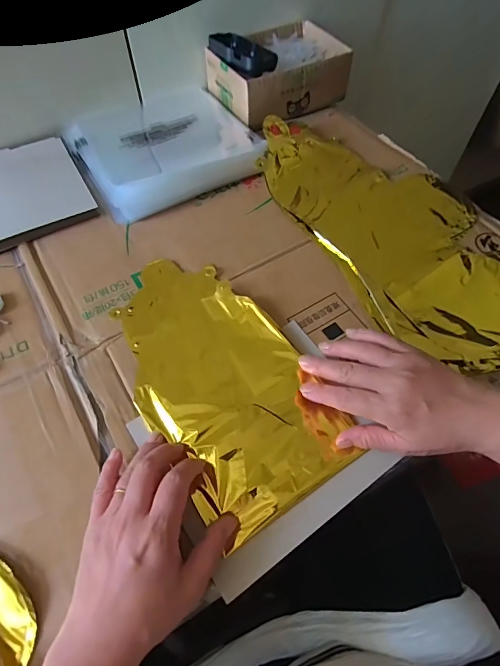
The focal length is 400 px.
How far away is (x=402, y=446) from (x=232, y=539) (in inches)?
6.16

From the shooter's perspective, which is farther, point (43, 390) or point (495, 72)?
point (495, 72)

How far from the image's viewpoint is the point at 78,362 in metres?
0.391

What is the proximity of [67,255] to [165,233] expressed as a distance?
0.117 m

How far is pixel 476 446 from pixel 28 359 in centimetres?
41.0

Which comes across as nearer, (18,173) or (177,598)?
(177,598)

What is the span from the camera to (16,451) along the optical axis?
13.52 inches

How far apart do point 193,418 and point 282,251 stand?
22.5cm

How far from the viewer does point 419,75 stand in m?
1.271

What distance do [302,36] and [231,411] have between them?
627mm

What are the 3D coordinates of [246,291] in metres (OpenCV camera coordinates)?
(-0.004, -0.044, 0.427)

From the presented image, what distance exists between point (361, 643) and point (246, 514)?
0.586 feet

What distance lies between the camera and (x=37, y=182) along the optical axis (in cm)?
51.6

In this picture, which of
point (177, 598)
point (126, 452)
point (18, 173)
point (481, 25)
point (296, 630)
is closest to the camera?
point (177, 598)

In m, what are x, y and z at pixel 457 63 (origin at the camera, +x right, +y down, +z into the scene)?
(0.608, -0.789, 1.155)

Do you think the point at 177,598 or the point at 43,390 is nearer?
the point at 177,598

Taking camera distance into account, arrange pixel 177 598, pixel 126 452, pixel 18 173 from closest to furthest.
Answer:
pixel 177 598 → pixel 126 452 → pixel 18 173

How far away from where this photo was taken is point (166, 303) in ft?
1.379

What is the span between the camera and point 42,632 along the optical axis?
0.919 feet

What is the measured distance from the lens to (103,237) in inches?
18.97

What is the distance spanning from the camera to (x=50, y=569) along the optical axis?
0.989ft

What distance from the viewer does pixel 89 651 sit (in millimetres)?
239

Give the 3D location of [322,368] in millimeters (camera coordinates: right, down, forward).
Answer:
(65, 32, 356)
